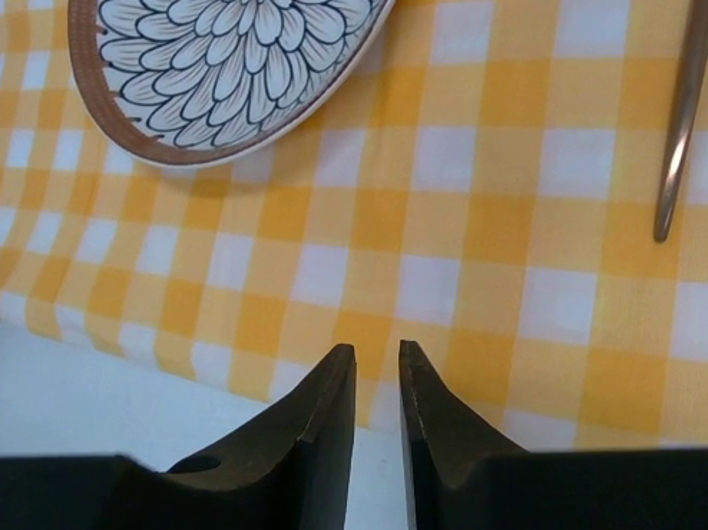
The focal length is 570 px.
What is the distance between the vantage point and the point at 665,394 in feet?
0.575

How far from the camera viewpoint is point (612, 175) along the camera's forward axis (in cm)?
19.4

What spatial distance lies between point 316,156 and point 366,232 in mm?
45

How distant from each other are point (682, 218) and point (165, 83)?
0.252 meters

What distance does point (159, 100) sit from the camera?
0.977 feet

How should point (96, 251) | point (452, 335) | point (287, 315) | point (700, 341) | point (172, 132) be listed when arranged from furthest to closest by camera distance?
point (96, 251), point (172, 132), point (287, 315), point (452, 335), point (700, 341)

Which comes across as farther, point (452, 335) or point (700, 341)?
point (452, 335)

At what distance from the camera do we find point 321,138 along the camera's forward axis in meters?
0.258

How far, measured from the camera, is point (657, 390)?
17.7 centimetres

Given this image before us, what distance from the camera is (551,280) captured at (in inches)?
7.87

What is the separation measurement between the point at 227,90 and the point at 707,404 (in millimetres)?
246

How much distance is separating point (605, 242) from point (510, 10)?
9.9 centimetres

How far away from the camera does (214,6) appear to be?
0.299m

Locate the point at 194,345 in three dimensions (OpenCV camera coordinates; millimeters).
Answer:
(-76, 39, 274)

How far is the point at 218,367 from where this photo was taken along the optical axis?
26.7 cm

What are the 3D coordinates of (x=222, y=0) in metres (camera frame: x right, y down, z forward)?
(-0.066, -0.134, 0.296)

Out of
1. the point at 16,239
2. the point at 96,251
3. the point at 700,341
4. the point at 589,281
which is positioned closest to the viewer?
the point at 700,341

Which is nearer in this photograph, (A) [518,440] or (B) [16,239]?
(A) [518,440]

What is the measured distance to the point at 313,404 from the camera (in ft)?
0.330

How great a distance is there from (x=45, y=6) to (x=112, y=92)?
138 millimetres

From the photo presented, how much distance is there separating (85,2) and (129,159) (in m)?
0.084

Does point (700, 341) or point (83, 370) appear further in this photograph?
point (83, 370)

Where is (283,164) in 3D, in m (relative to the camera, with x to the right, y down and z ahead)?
(-0.032, -0.047, 0.267)
